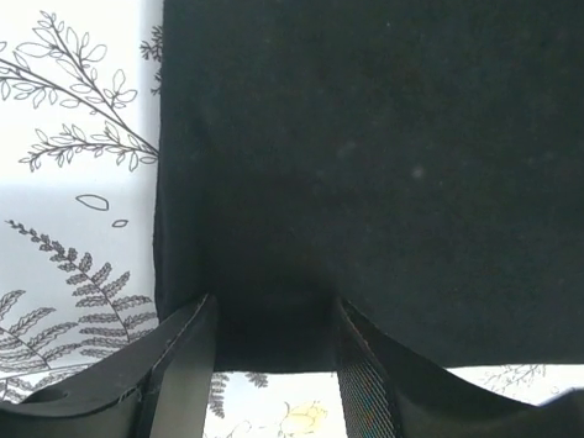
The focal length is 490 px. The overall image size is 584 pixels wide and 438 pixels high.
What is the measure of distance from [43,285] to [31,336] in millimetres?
18

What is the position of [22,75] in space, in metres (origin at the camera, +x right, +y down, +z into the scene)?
(-0.065, -0.034, 0.116)

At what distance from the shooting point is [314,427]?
18.5 centimetres

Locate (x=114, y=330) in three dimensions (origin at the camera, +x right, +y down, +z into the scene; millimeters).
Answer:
(-55, 34, 146)

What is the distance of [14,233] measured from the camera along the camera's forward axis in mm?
128

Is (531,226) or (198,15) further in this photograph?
(531,226)

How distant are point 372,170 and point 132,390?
0.321ft

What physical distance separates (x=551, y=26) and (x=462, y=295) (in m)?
0.089

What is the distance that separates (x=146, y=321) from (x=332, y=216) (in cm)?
6.6

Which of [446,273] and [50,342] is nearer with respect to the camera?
[50,342]

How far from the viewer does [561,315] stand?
19.1 cm

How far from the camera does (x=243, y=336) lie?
157 millimetres

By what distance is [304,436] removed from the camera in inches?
7.28

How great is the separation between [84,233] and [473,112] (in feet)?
0.393

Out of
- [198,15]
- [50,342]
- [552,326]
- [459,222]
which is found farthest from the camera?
[552,326]

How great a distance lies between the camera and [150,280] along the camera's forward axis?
0.472 feet

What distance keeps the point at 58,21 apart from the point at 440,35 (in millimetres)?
99

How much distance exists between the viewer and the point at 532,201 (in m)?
0.168

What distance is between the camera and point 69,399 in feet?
0.227

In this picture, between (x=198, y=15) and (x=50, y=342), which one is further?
(x=50, y=342)

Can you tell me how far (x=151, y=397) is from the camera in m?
0.078

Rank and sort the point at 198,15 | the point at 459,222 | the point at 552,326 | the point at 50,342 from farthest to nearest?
the point at 552,326
the point at 459,222
the point at 50,342
the point at 198,15

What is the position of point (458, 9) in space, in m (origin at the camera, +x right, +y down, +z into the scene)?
(0.046, -0.057, 0.137)
